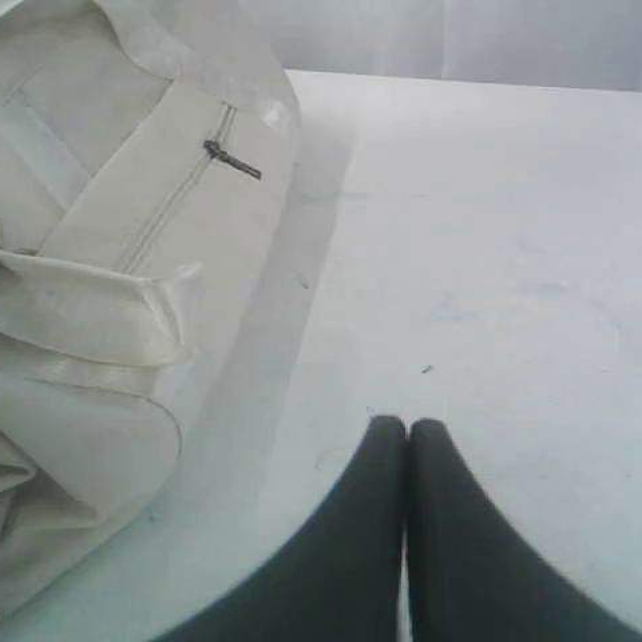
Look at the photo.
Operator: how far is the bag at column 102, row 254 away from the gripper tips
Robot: 22.0 cm from the fingertips.
